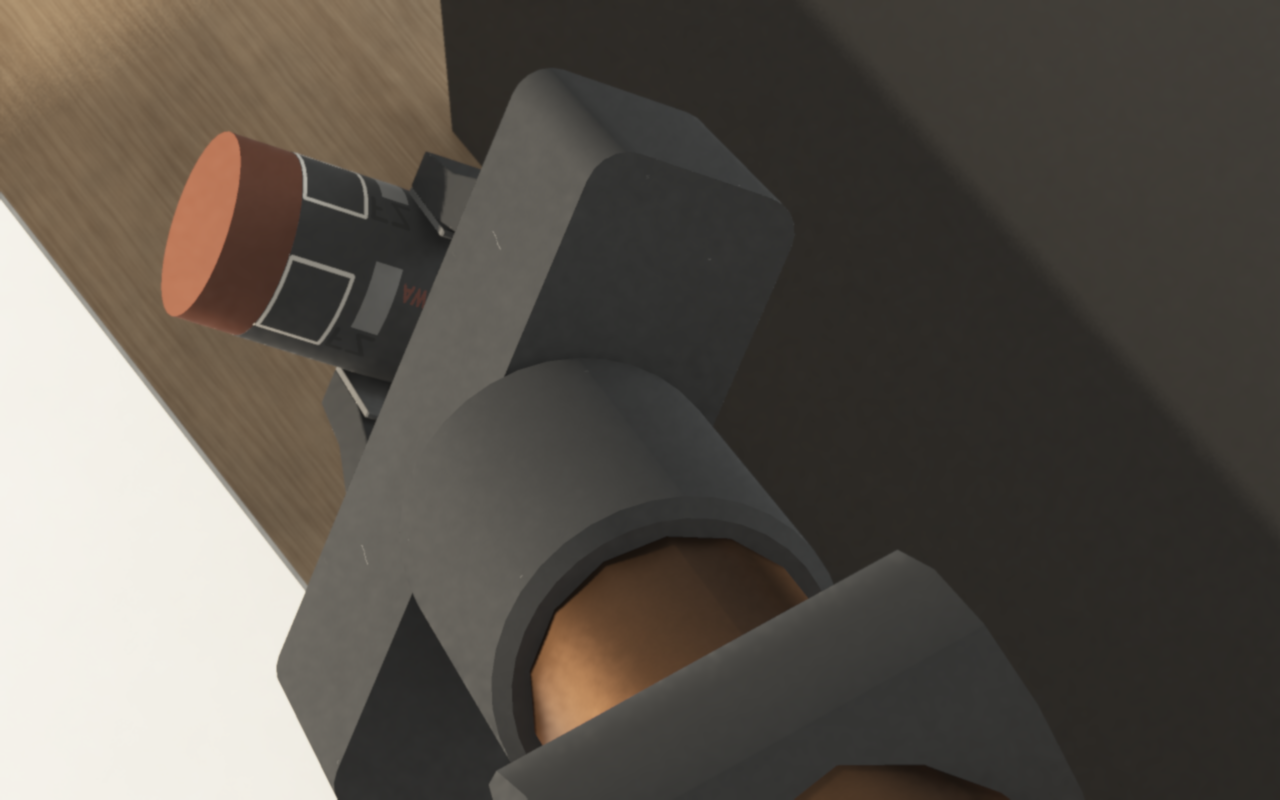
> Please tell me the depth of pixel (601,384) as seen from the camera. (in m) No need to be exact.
0.8 meters
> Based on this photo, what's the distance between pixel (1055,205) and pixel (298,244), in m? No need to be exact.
0.7 meters
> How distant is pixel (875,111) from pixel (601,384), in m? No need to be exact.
0.9 meters
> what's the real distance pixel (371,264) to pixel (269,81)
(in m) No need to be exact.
1.4 meters
